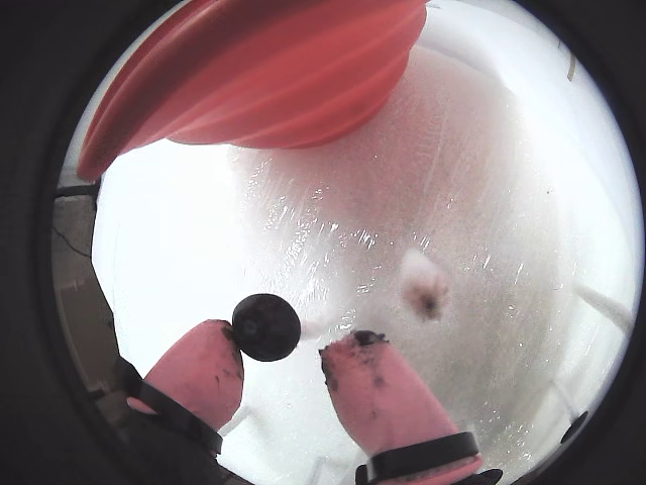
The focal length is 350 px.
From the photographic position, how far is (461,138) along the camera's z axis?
6.16 inches

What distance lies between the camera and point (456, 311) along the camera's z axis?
0.515ft

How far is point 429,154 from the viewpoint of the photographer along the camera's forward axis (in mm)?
157

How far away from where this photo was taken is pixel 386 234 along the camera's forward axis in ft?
0.52

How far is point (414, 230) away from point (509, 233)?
42mm

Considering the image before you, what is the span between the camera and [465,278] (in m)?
0.16

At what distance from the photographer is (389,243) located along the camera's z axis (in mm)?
159

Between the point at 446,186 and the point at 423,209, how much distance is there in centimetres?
1.4

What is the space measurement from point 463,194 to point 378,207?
0.125 ft

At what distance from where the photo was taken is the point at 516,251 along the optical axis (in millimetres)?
157

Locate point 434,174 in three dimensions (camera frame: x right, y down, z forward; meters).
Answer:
(0.063, -0.041, 0.157)

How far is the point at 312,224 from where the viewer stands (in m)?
0.16

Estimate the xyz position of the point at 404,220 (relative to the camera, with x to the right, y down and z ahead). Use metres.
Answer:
(0.050, -0.020, 0.158)

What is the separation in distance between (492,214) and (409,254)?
4.1 centimetres

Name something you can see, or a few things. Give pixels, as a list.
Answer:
- blueberry (265, 326)
